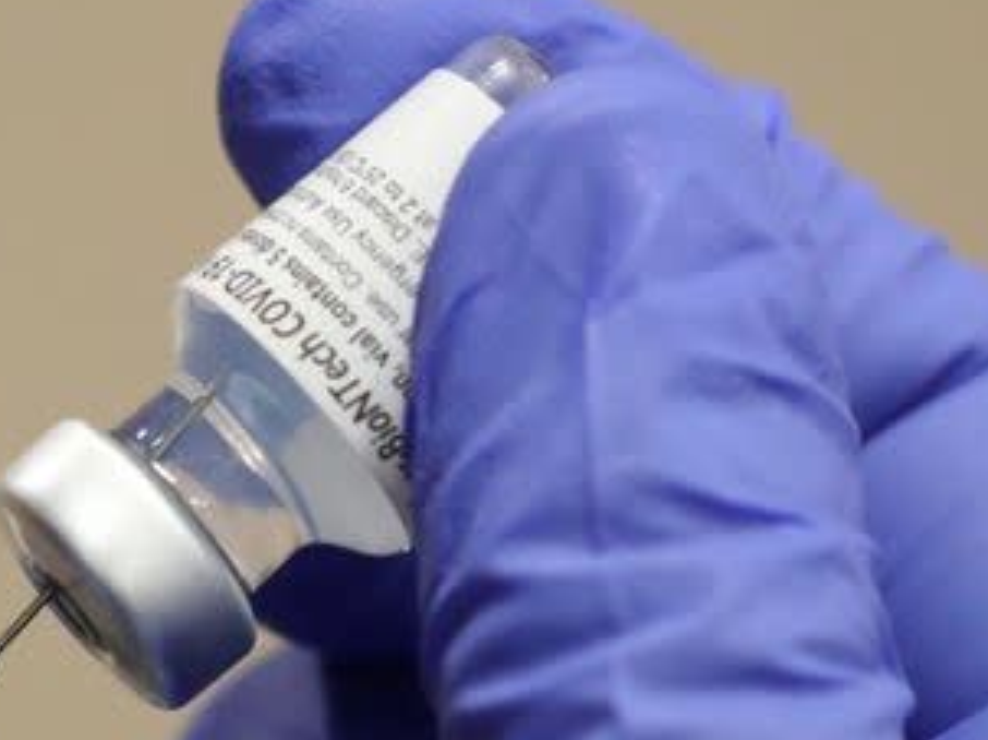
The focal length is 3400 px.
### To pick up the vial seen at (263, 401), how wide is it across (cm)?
1.3

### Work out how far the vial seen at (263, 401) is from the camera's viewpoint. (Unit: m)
0.158

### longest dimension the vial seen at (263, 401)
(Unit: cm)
3.4

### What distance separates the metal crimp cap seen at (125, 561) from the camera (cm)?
15.2

